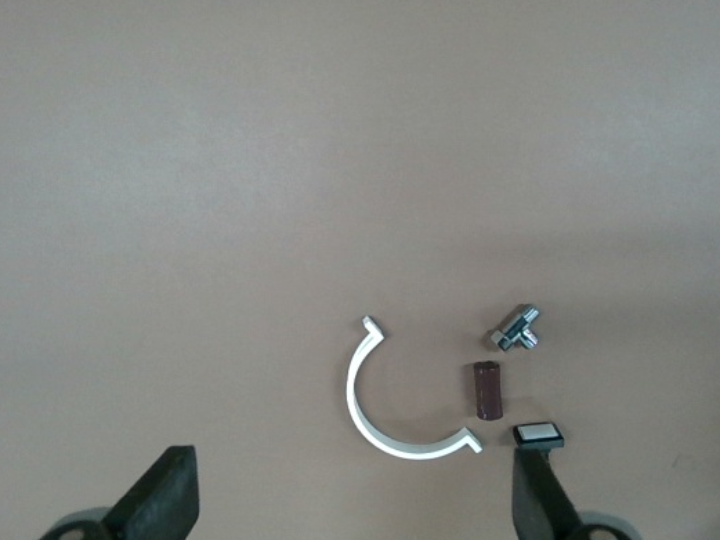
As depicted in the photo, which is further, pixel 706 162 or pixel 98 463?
pixel 98 463

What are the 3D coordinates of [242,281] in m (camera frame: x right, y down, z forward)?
(-0.130, 0.012, 0.603)

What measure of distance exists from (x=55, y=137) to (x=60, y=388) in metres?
0.281

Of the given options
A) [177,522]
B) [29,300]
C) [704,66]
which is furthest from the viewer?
[29,300]

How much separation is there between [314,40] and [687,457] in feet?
2.114

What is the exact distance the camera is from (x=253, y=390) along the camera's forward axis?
24.38 inches

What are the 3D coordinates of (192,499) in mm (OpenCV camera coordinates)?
(-49, 67, 158)

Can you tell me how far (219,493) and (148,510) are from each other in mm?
570

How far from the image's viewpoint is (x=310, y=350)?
0.611m

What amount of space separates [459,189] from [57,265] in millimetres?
452

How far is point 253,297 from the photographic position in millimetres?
606

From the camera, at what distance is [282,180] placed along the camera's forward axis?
0.588 m

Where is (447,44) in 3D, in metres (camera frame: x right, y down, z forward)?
(0.093, -0.239, 0.565)

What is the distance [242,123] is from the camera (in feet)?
1.907

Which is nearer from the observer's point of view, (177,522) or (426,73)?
(177,522)

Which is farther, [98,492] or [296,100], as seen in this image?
[98,492]

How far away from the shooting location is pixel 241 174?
1.931ft

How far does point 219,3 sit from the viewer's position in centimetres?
56.6

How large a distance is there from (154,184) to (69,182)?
9.1 cm

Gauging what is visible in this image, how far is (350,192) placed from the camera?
587 mm

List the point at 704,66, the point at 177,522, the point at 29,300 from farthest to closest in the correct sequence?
the point at 29,300
the point at 704,66
the point at 177,522

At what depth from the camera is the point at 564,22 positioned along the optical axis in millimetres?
558

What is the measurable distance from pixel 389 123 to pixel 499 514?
0.475 metres
